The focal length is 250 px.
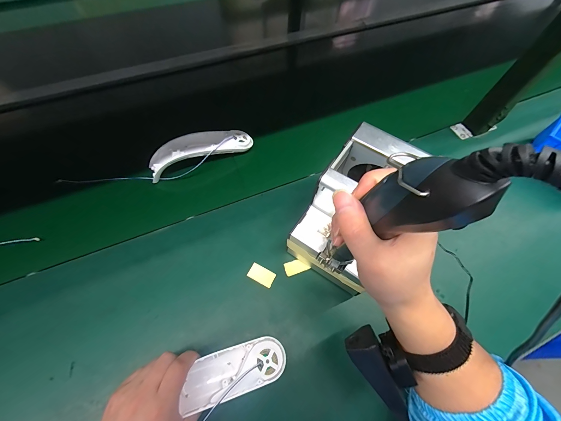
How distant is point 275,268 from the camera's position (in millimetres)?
399

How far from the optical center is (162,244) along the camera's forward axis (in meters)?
0.41

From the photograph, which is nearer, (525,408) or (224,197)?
(525,408)

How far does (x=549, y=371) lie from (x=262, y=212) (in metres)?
1.36

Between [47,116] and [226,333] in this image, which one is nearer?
[226,333]

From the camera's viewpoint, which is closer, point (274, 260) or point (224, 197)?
point (274, 260)

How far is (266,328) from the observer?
35.9 centimetres

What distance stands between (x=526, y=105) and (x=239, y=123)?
1.09 meters

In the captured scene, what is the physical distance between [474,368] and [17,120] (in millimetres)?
990

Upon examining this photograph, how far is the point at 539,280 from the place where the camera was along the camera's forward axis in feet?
1.37

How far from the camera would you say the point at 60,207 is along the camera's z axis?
0.46 meters

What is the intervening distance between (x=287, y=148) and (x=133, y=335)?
0.43 m

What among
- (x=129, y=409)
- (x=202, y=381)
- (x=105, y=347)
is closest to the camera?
(x=129, y=409)

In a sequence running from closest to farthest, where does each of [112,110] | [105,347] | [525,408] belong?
1. [525,408]
2. [105,347]
3. [112,110]

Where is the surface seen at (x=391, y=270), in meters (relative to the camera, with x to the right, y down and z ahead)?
(0.079, 0.043, 0.180)

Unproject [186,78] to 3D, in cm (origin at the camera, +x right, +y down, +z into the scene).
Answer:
(-33.9, -47.4, 90.1)

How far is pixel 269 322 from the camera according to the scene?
364 millimetres

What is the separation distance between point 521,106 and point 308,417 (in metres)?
0.76

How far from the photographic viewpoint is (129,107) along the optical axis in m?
0.82

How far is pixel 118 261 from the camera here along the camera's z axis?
1.293 feet

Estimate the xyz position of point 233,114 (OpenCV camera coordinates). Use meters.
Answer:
(-0.232, -0.479, 1.248)

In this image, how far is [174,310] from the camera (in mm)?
372

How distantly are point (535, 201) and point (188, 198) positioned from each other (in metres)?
0.67
